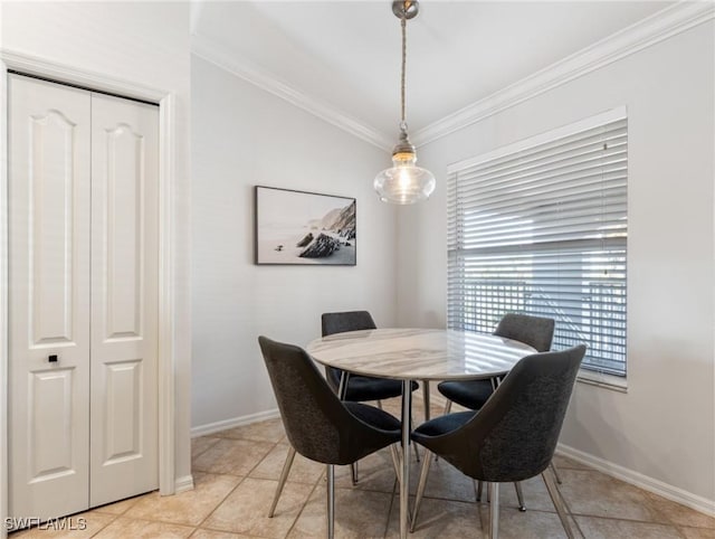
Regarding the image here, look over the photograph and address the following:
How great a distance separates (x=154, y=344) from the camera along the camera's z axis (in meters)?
2.04

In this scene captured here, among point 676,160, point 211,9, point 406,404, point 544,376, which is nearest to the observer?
point 544,376

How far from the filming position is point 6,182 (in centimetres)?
168

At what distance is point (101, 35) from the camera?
1871mm

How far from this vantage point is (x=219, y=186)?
2838 millimetres

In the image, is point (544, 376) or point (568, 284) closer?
point (544, 376)

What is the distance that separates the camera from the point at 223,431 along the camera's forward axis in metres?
2.87

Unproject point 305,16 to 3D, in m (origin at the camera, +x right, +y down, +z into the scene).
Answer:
(-0.32, -1.57, 2.29)

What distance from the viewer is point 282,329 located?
316 centimetres

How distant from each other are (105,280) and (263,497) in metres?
1.43

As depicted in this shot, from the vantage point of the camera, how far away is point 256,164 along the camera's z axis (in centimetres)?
302

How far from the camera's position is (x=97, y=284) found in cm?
191

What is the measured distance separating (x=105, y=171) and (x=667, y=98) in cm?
303

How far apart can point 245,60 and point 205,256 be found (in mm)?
1550

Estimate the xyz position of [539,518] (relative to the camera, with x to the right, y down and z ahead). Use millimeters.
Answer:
(902, 1235, 1832)

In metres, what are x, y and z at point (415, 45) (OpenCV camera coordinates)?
(0.37, -1.46, 2.40)

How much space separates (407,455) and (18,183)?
7.09 feet

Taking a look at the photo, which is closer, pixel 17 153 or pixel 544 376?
pixel 544 376

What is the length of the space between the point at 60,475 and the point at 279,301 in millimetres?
1716

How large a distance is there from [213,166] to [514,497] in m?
2.93

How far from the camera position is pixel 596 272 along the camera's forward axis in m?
2.35

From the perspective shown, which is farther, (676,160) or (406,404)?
(676,160)

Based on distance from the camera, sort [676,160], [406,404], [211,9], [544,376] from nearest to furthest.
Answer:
[544,376] → [406,404] → [676,160] → [211,9]
